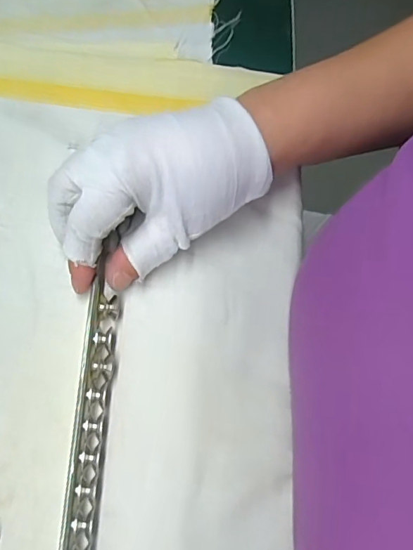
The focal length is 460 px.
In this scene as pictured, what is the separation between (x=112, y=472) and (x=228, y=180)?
16.0cm

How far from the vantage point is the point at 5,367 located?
0.797 ft

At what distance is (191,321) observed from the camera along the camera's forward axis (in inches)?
10.25

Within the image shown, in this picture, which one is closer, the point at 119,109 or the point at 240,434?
the point at 240,434

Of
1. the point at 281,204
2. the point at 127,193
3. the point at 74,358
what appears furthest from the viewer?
the point at 281,204

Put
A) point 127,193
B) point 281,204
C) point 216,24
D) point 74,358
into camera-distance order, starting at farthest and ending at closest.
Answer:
1. point 216,24
2. point 281,204
3. point 74,358
4. point 127,193

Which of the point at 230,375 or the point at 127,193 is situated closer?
the point at 127,193

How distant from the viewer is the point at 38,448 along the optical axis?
231 millimetres

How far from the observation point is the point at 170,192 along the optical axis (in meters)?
0.23

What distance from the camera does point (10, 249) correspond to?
26.3cm

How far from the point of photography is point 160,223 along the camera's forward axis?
240 millimetres

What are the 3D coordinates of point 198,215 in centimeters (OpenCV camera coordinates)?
(-0.5, -3.1, 24.0)

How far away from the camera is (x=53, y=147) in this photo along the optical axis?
289 mm

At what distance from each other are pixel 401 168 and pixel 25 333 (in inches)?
8.13

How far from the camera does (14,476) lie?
0.740 ft

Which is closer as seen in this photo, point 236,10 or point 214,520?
point 214,520

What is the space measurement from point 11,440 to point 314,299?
0.574 ft

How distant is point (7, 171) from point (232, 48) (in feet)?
0.60

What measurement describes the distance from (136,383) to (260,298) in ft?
0.28

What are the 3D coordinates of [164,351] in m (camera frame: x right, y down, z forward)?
(-0.024, 0.043, 0.254)

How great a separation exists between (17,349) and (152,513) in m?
0.11

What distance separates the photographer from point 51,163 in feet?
0.93

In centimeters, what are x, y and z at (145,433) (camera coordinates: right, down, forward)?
(-3.3, 8.3, 23.7)
